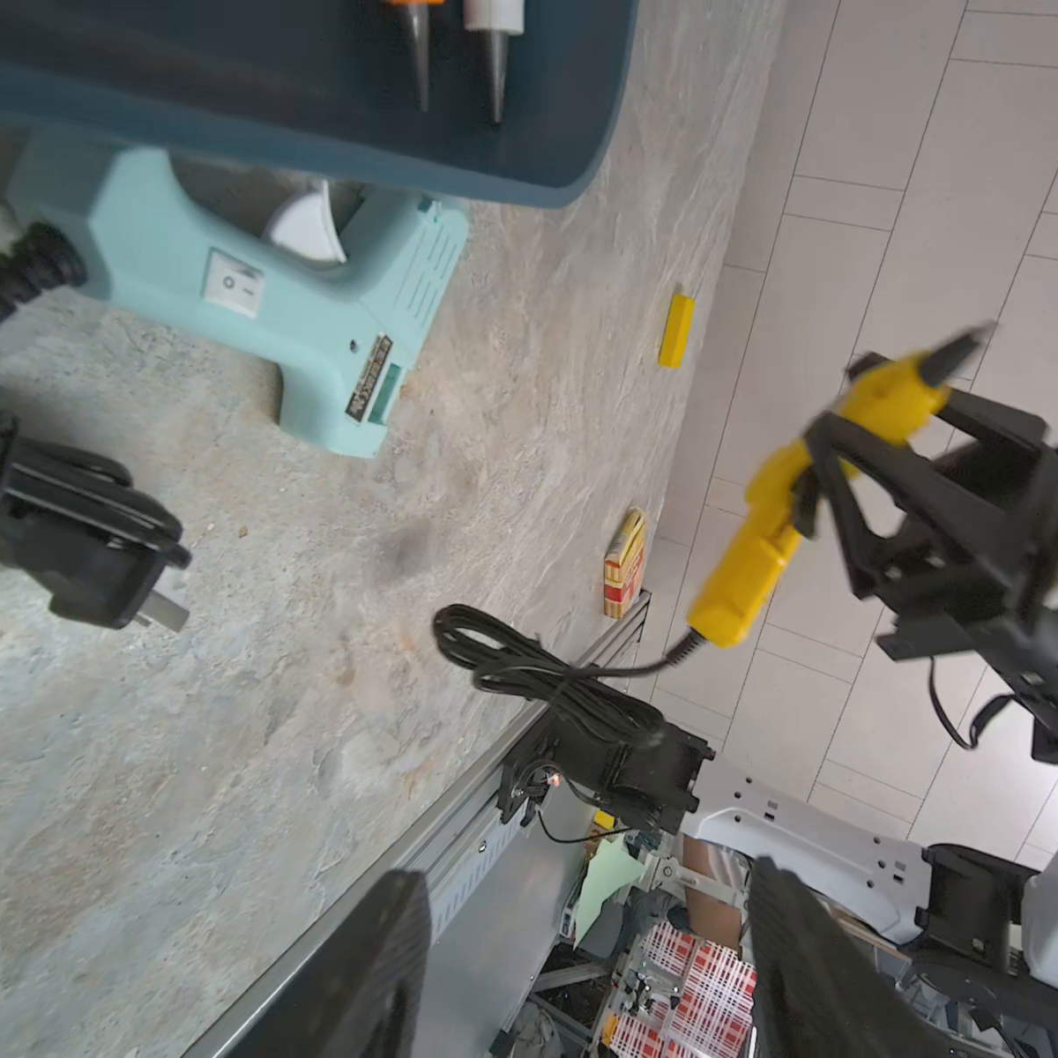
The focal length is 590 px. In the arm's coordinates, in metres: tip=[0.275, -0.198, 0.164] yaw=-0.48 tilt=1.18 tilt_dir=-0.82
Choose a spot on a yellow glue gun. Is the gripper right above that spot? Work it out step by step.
Yellow glue gun: at (897, 394)
Where the gripper would land: (57, 619)
Offset right in the image ≈ 0.235 m
Offset up in the image ≈ -0.034 m (measured parallel to the ground, though from here the point appears above the landing spot)
Image right, in the arm's axes = (cos(yaw), sin(yaw)) = (cos(-0.48), sin(-0.48)) = (0.887, -0.462)
Image up, in the arm's axes = (-sin(yaw), cos(yaw)) = (0.462, 0.887)
Move = offset right × image right + offset up × image up = 0.235 × (0.887, -0.462) + (-0.034) × (0.462, 0.887) = (0.193, -0.139) m
Goal = tip + move = (0.275, -0.198) + (0.193, -0.139) = (0.468, -0.337) m
Length of the move = √(0.193² + (-0.139)²) = 0.238 m
Lined up (within 0.02 m)? 0.238 ≥ 0.02, so no
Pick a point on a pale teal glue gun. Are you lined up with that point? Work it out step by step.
Pale teal glue gun: at (339, 321)
Where the gripper would land: (57, 619)
Offset right in the image ≈ 0.095 m
Offset up in the image ≈ 0.026 m
Image right, in the arm's axes = (cos(yaw), sin(yaw)) = (cos(-0.48), sin(-0.48)) = (0.887, -0.462)
Image up, in the arm's axes = (-sin(yaw), cos(yaw)) = (0.462, 0.887)
Move = offset right × image right + offset up × image up = 0.095 × (0.887, -0.462) + 0.026 × (0.462, 0.887) = (0.096, -0.021) m
Goal = tip + move = (0.275, -0.198) + (0.096, -0.021) = (0.371, -0.219) m
Length of the move = √(0.096² + (-0.021)²) = 0.098 m
Lined up (within 0.02 m)? 0.098 ≥ 0.02, so no
